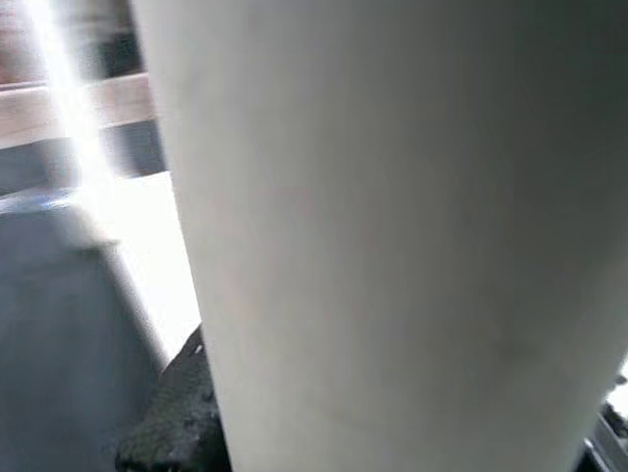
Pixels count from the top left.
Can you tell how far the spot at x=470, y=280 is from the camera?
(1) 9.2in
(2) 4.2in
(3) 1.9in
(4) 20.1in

3

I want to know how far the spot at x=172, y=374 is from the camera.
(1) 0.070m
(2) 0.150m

1

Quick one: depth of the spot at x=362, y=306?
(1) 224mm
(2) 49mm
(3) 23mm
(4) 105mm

2

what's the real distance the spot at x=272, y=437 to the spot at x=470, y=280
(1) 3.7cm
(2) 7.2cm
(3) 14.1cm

1

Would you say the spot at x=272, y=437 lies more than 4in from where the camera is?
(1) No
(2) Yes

1

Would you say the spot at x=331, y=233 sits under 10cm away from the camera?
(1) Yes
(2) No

1

